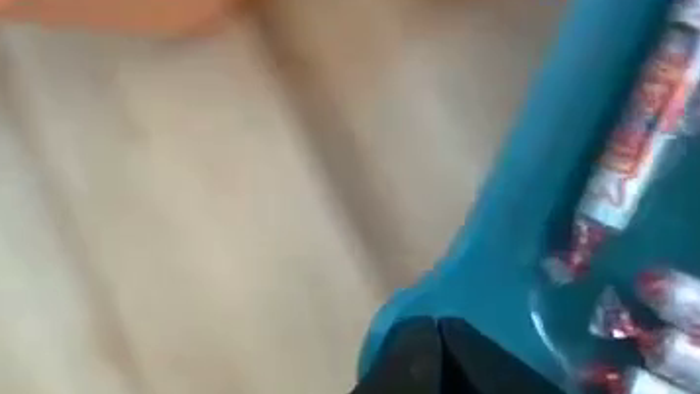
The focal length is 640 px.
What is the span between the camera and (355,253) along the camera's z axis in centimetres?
18.4

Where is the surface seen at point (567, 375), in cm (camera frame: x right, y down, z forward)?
(5.5, 4.5, 15.4)

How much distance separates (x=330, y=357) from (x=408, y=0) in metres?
0.105

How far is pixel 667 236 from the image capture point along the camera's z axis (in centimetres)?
14.7

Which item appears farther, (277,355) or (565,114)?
(277,355)

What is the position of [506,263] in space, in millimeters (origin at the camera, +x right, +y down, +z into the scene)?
(39, 17, 157)

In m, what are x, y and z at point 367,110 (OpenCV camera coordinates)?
(0.005, -0.024, 0.183)

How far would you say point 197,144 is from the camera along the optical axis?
7.98 inches

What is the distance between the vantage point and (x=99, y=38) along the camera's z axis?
216mm

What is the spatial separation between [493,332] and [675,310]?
0.142ft

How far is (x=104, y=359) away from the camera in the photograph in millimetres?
217

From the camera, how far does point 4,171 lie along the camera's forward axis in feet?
0.760

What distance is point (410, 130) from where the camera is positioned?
17.8 cm

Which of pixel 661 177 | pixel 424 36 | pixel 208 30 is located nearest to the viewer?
pixel 661 177

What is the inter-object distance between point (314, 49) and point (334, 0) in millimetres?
15

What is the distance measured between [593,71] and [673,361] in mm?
72

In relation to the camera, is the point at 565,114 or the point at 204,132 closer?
the point at 565,114

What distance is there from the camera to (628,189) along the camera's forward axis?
0.490ft

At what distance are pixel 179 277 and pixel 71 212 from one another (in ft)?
0.156

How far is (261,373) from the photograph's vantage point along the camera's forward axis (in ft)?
0.642

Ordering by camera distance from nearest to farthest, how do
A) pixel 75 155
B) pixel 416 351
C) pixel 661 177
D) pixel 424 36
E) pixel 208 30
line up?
pixel 416 351
pixel 661 177
pixel 424 36
pixel 208 30
pixel 75 155

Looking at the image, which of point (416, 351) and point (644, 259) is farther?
point (644, 259)

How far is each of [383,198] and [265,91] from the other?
0.159ft
